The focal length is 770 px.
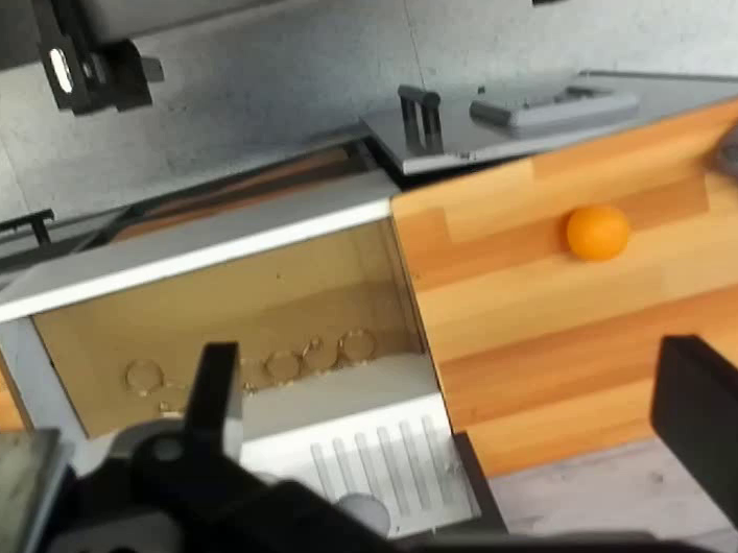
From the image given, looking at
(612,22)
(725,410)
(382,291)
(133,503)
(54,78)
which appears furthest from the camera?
(612,22)

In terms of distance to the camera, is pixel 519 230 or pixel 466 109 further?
pixel 466 109

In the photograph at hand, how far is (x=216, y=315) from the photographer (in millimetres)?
677

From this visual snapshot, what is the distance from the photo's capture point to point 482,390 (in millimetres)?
586

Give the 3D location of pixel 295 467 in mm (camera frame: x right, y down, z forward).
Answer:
(-58, 153, 606)

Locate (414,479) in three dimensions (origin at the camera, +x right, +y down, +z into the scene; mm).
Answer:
(36, 162, 610)

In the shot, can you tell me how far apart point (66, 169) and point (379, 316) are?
62.8cm

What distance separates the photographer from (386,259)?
25.72 inches

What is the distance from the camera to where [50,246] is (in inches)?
34.63

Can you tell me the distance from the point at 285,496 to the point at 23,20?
0.371 meters

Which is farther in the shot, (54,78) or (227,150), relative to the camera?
(227,150)

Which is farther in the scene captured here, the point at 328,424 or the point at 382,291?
the point at 382,291

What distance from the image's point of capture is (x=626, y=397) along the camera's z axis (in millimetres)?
591

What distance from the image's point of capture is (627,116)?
2.004 feet

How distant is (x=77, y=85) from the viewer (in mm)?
366

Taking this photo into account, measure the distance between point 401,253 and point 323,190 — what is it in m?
0.145

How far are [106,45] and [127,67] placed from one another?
4.4 cm

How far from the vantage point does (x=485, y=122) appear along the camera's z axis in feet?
2.358

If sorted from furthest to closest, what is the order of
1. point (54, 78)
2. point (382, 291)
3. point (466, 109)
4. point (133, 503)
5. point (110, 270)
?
1. point (466, 109)
2. point (382, 291)
3. point (110, 270)
4. point (54, 78)
5. point (133, 503)

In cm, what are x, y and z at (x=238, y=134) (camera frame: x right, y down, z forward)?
(-18.4, -20.0, 106.9)

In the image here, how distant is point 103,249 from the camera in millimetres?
684

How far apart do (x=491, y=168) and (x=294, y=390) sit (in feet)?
0.882

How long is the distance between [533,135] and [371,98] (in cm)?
47.9
